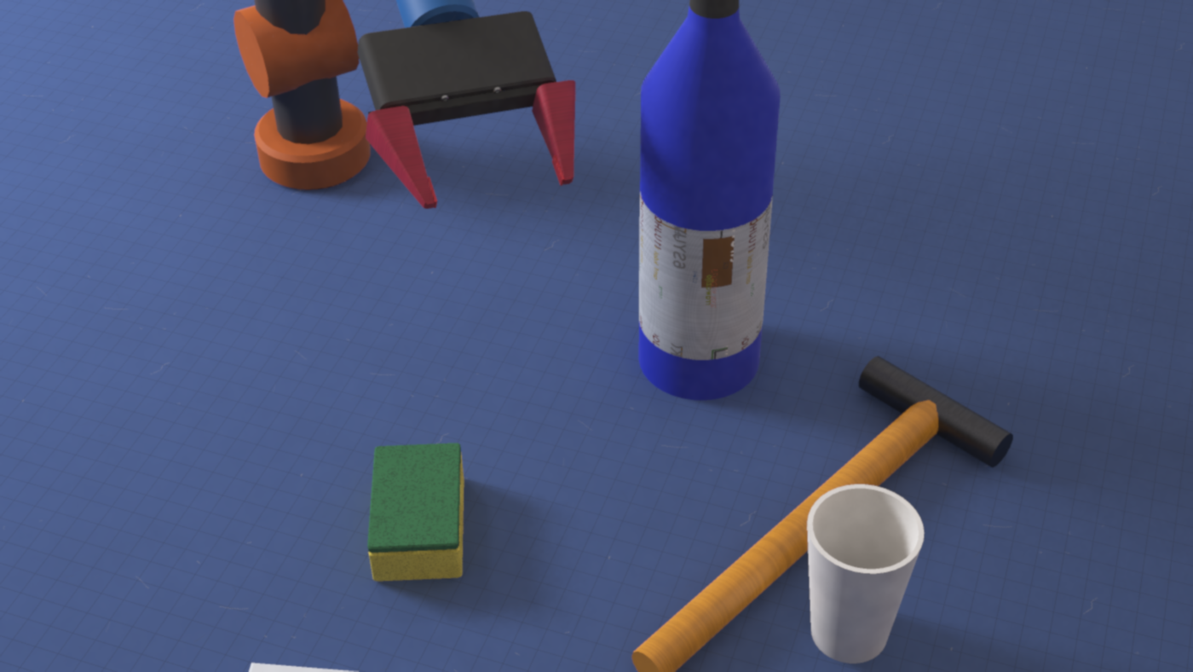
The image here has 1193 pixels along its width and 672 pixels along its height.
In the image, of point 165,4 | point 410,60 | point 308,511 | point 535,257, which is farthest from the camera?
point 165,4

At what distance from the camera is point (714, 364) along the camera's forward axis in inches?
44.36

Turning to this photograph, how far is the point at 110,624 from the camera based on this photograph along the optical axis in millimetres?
1013

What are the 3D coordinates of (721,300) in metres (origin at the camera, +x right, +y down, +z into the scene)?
(0.084, -0.024, 1.087)

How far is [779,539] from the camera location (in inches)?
40.31

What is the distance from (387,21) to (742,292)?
0.582 meters

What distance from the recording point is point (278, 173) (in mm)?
1324

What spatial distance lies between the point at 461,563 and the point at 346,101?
0.490 m

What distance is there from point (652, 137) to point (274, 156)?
418 millimetres

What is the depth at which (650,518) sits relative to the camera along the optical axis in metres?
1.071

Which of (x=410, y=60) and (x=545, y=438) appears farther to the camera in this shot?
(x=545, y=438)

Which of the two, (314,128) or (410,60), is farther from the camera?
(314,128)

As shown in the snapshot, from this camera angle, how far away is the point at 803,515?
103.8 cm

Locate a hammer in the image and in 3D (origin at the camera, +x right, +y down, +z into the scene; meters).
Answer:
(791,532), at (0.123, 0.125, 1.028)

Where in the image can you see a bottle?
(706, 205)

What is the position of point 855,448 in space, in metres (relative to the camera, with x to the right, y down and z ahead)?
(0.178, 0.077, 1.115)

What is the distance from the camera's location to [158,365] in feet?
3.881

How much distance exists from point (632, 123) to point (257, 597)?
1.847 feet

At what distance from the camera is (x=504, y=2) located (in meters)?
1.540
